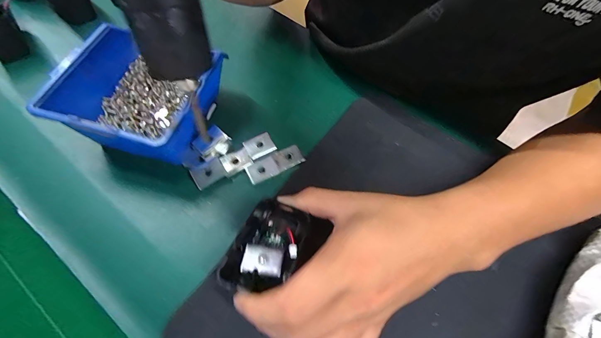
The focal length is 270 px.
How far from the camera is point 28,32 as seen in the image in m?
0.315

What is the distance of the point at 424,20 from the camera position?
196 millimetres

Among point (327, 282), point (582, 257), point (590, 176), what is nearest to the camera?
point (327, 282)

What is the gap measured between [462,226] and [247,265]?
0.145 m

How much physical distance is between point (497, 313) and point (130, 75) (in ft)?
1.254

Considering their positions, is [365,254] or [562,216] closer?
[365,254]

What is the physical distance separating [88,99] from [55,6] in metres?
0.200

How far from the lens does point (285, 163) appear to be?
252 millimetres

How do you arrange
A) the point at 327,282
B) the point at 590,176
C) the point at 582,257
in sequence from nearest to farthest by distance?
the point at 327,282, the point at 590,176, the point at 582,257

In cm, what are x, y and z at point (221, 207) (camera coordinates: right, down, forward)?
(-6.9, 3.4, 23.5)

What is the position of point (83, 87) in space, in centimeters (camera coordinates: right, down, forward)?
(-18.7, -7.0, 23.1)

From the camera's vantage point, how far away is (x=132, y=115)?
0.821 feet

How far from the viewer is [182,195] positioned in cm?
24.1

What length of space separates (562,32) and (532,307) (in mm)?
197

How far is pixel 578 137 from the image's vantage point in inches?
7.88

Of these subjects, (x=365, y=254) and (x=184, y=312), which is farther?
(x=184, y=312)

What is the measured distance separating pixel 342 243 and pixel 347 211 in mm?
31

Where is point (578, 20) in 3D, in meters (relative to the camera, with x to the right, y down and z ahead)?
(0.158, -0.084, 0.153)

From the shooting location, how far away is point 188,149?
0.815 ft

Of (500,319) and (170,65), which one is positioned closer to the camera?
(170,65)

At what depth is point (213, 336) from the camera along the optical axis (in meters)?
0.187

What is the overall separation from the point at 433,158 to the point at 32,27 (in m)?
0.482

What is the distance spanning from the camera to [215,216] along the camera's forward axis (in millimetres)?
233
